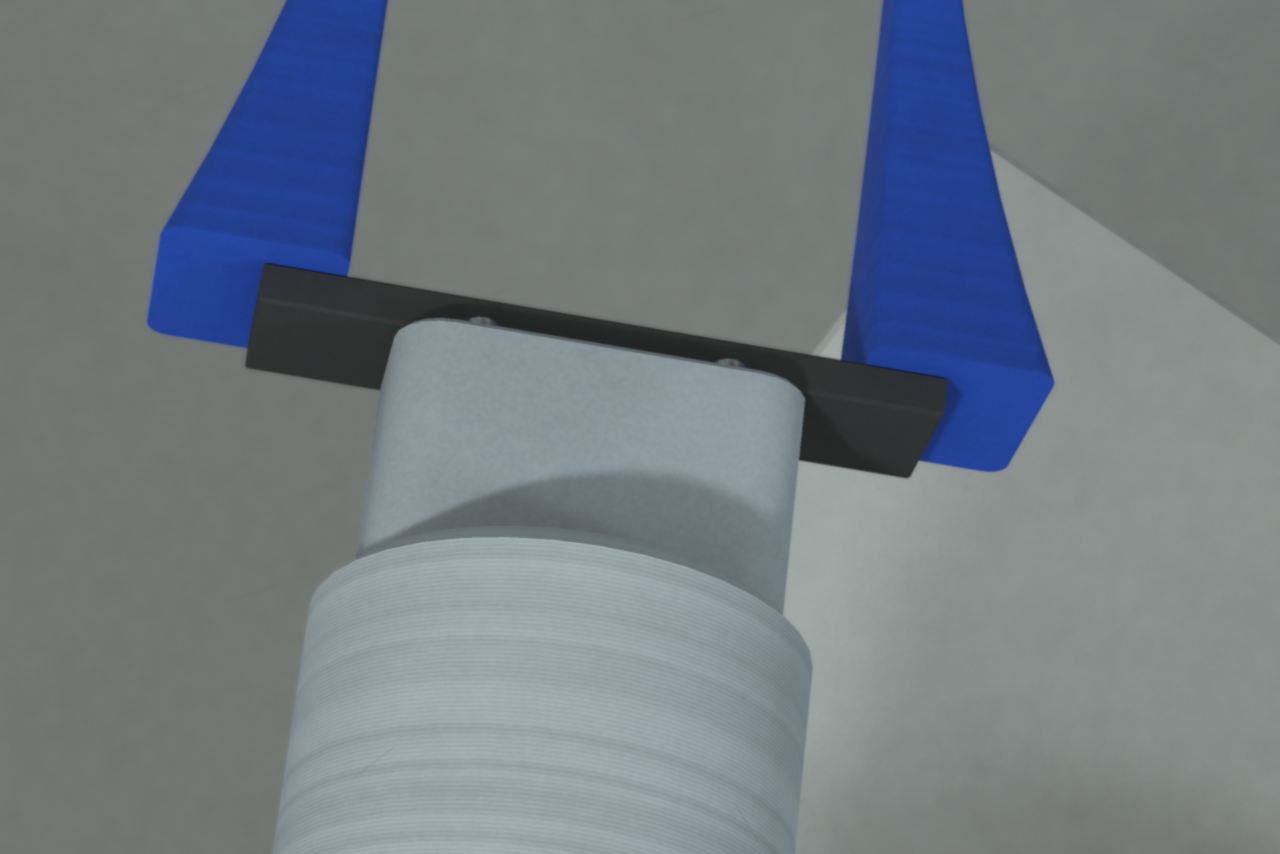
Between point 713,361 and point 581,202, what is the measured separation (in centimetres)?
133.3

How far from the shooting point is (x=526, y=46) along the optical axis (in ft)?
6.51

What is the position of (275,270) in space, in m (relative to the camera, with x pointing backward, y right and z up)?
(-0.630, -0.049, 0.021)

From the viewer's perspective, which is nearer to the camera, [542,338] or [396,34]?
[542,338]

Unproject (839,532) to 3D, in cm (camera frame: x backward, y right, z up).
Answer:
(-103.2, 4.4, -2.3)

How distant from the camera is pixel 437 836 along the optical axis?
58.1cm

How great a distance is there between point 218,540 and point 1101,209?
0.39m

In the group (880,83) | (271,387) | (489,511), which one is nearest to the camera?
(489,511)

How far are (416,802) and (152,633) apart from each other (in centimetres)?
135.0

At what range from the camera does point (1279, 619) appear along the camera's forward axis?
102.2 cm

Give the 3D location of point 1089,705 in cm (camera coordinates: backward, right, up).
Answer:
(-101.9, 9.8, -6.0)

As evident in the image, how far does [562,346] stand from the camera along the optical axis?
627 mm

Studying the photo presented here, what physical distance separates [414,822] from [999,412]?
11.4 cm

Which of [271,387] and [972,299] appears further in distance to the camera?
[271,387]

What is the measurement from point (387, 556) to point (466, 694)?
0.03 meters

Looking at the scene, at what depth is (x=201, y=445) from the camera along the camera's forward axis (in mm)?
1943

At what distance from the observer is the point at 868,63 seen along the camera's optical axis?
197.6 cm

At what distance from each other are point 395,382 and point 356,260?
1341 millimetres

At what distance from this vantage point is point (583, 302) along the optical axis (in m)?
1.95

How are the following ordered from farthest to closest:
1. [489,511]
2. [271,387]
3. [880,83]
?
[271,387], [880,83], [489,511]

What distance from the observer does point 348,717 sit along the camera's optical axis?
59.7 cm

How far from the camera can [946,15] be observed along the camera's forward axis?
668 mm

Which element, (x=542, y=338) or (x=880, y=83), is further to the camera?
(x=880, y=83)
